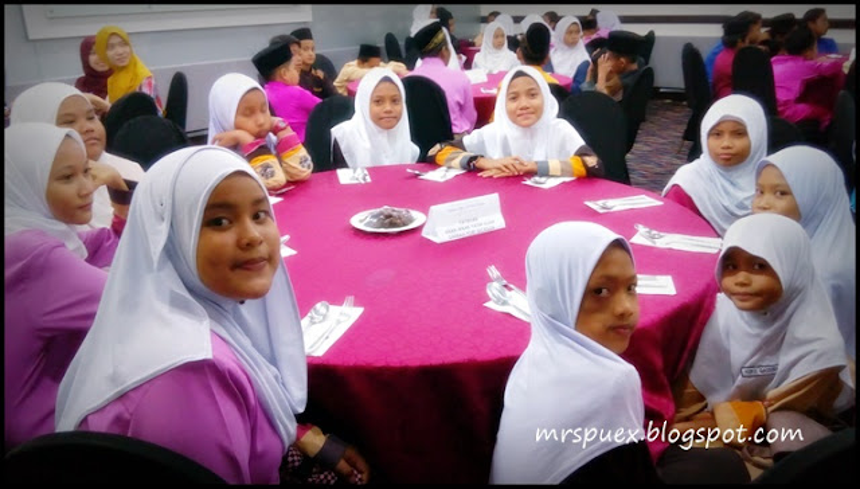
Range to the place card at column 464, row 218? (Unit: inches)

about 100.7 in

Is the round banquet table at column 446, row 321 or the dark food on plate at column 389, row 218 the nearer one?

the round banquet table

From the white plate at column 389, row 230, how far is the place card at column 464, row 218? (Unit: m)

about 0.247 m

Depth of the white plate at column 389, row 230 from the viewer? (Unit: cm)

about 261.7 cm

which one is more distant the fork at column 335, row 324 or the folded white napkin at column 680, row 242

the folded white napkin

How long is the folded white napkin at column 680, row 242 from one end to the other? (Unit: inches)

about 10.8 in

